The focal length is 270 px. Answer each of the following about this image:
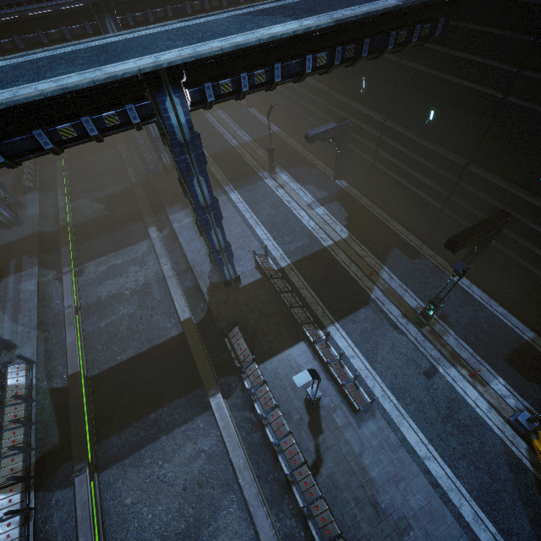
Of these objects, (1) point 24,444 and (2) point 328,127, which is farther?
(2) point 328,127

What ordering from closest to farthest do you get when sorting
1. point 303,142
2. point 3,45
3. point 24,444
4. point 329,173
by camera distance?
point 24,444 < point 3,45 < point 329,173 < point 303,142

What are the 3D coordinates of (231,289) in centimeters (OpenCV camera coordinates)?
(-254, 123, 1747)

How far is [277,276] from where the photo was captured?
56.9ft

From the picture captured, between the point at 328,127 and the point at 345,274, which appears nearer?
the point at 345,274

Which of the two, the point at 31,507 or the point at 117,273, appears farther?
the point at 117,273

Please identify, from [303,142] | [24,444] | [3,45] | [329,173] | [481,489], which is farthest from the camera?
[303,142]

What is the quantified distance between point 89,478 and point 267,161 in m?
25.5

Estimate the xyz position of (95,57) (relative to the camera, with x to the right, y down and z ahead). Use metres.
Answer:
(-5.54, -6.77, 8.58)

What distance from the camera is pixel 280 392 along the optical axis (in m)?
13.5

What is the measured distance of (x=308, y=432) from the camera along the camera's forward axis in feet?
40.7

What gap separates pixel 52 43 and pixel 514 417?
32491 millimetres

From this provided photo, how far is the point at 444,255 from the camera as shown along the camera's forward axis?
1762 cm

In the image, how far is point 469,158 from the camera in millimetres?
13727

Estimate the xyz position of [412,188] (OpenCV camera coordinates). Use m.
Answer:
(9.15, -5.24, 17.38)

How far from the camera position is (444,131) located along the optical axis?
14281mm

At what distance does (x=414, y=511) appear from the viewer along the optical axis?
10555mm

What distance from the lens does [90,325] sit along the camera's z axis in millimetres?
17922

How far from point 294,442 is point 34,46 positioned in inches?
1066

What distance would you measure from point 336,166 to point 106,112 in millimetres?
17916

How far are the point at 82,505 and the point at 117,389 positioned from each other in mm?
4993

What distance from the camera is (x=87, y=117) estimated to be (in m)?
8.13

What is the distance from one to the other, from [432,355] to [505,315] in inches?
202
